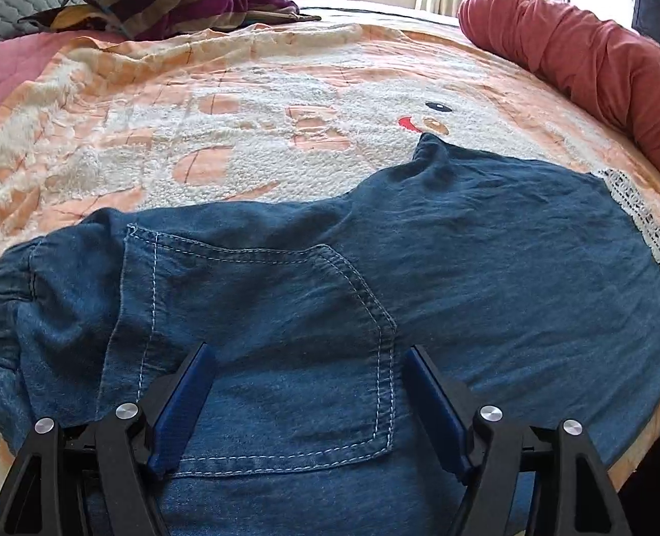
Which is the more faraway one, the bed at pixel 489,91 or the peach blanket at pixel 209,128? the bed
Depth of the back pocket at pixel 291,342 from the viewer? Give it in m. about 0.110 meters
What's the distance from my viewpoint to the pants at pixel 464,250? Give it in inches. about 6.1 inches
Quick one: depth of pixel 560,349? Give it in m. about 0.121 meters
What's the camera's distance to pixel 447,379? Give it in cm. about 8.8 centimeters
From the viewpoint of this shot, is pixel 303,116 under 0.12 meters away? no
